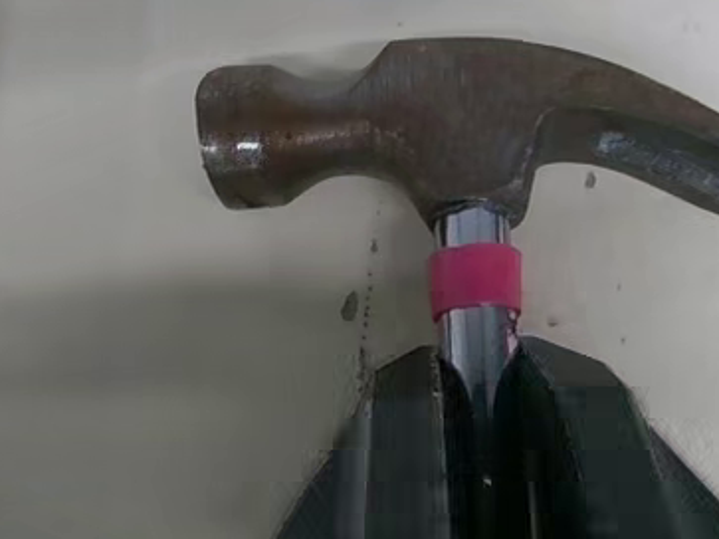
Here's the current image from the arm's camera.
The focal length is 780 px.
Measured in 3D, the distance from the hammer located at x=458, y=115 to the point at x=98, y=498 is 7.3 cm.
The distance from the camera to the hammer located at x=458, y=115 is 10.6 cm.
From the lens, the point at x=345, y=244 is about 11.4 cm away.
